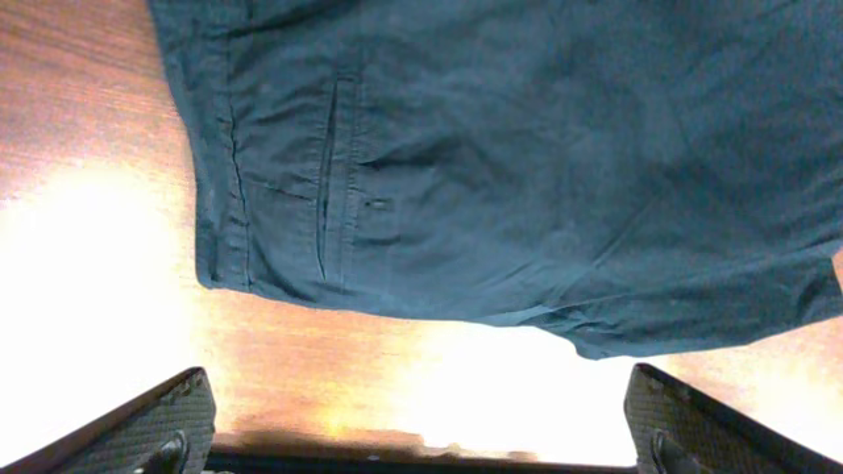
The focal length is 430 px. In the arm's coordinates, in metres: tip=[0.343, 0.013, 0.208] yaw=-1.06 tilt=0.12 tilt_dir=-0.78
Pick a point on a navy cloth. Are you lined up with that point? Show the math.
Navy cloth: pixel (551, 165)
Going straight down, the gripper lands at: (388, 163)
Gap right in the image: about 0.117 m
Gap up in the image: about -0.007 m
Image right, in the arm's axes = (cos(yaw), sin(yaw)) = (cos(-1.06), sin(-1.06)) = (0.489, -0.872)
Image up, in the arm's axes = (-sin(yaw), cos(yaw)) = (0.872, 0.489)
Move = gap right * image right + gap up * image up = 0.117 * (0.489, -0.872) + (-0.007) * (0.872, 0.489) = (0.051, -0.105) m
Goal = tip + move = (0.343, 0.013) + (0.051, -0.105) = (0.394, -0.092) m
Distance to move = sqrt(0.051^2 + (-0.105)^2) = 0.117 m
Lined up (within 0.02 m)? 0.117 >= 0.02, so no
